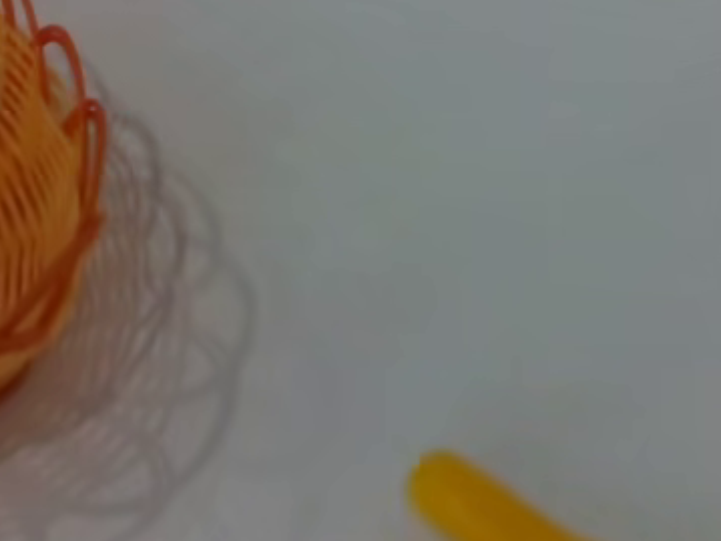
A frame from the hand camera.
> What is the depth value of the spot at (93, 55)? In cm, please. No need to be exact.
35
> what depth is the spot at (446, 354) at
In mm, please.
257
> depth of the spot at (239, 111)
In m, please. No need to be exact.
0.32
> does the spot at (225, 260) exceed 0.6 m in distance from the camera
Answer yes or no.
no
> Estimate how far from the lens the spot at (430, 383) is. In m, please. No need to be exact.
0.25
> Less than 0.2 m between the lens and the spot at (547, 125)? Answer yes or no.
no
